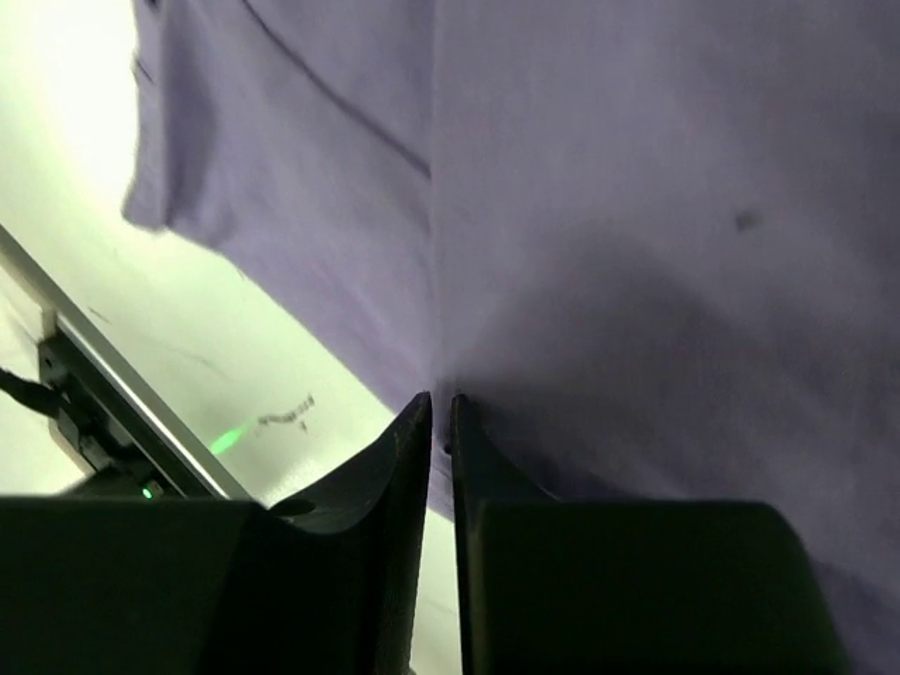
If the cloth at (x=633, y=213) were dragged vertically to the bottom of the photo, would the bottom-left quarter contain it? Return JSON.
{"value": "no"}
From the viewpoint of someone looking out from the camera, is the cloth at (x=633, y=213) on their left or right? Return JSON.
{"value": "right"}
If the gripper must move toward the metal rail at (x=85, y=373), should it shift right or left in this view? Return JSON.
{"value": "left"}
